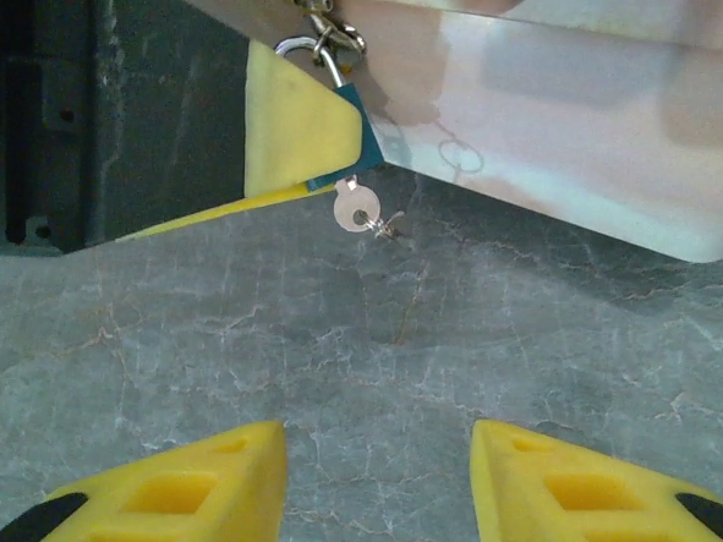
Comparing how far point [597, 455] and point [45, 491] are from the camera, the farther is point [45, 491].
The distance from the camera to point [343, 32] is 14 cm.
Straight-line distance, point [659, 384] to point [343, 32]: 16 cm.
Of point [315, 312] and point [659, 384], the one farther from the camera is point [315, 312].
